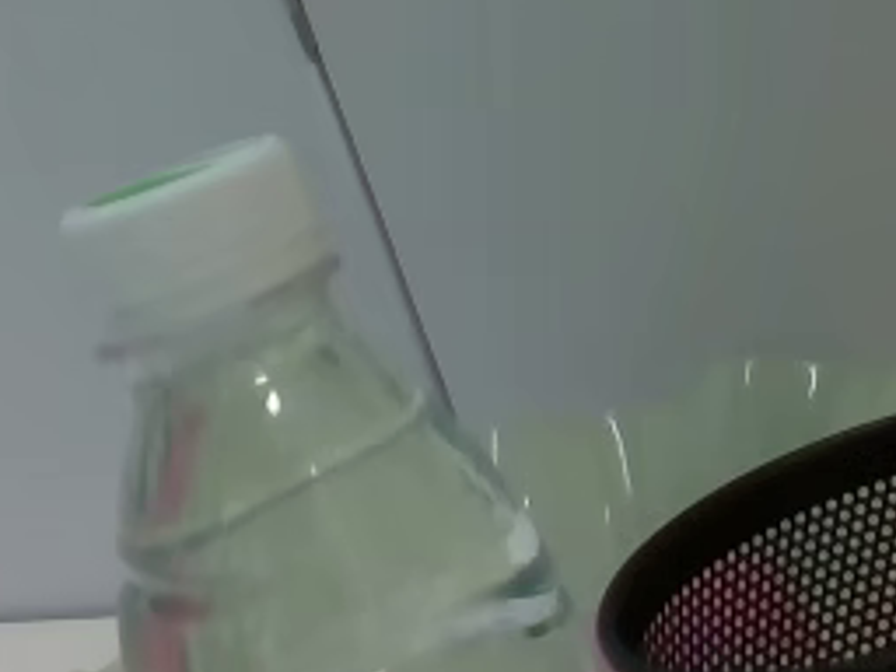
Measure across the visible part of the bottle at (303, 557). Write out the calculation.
Real size ≈ 5.2 cm
Endpoints: (119, 610), (512, 497)
Size in the image = √((512 - 119)² + (610 - 497)²) = 409 px
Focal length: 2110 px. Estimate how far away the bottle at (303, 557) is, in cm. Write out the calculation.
Distance from the camera = focal length · real size / size in the image = 2110 · 5.2 / 409 = 26.8 cm
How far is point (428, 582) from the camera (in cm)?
26.8
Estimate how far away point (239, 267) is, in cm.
26.6
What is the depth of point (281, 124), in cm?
60.1
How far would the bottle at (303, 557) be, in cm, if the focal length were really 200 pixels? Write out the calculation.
Distance from the camera = focal length · real size / size in the image = 200 · 5.2 / 409 = 2.5 cm
